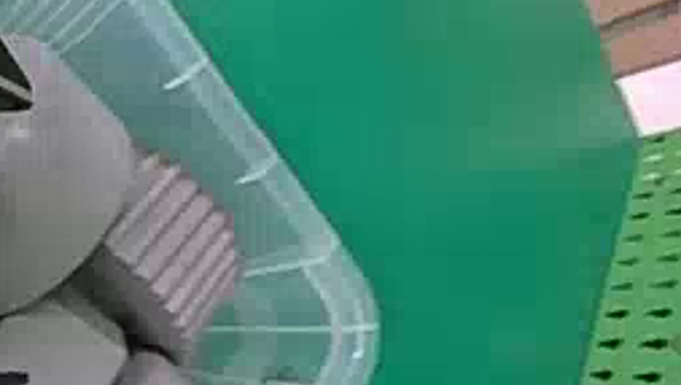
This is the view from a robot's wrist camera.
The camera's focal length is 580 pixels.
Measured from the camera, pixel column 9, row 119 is 17.6 cm away.
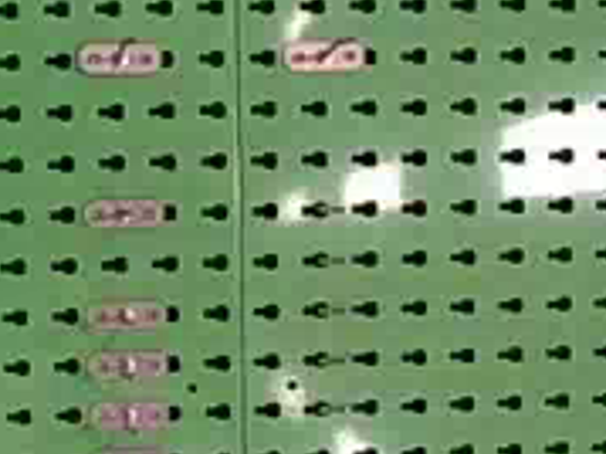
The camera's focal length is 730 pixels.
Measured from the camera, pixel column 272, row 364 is 76.2 cm away.
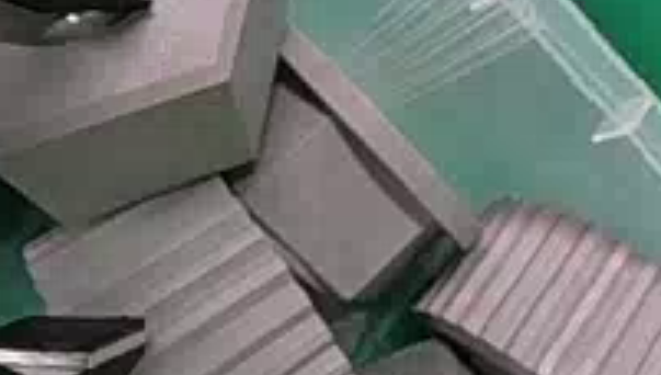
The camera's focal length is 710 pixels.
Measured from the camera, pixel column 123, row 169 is 17.6 cm away.
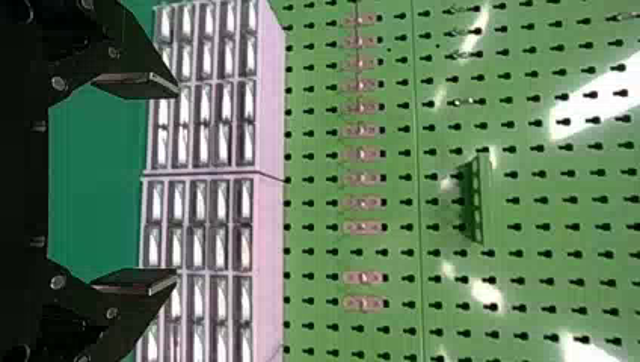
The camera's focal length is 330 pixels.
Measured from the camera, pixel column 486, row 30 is 66.0 cm away.
